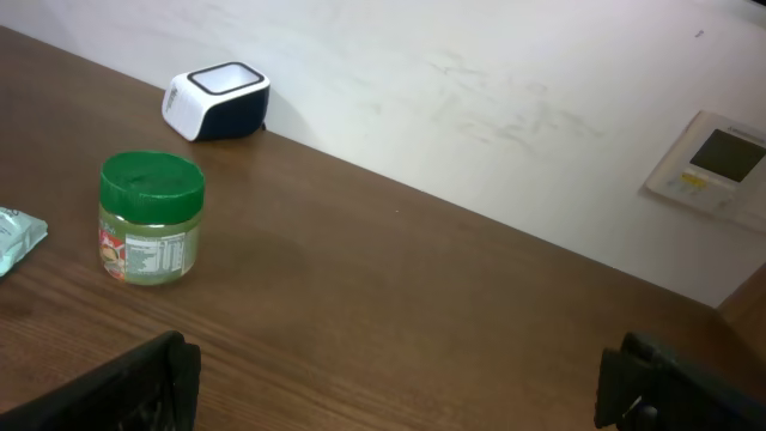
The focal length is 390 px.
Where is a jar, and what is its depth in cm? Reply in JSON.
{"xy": [152, 181], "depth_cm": 26.7}
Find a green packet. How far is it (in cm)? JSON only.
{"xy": [22, 228], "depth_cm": 26.7}
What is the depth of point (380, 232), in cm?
48.2
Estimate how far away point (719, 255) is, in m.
0.622
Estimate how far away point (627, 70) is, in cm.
52.4
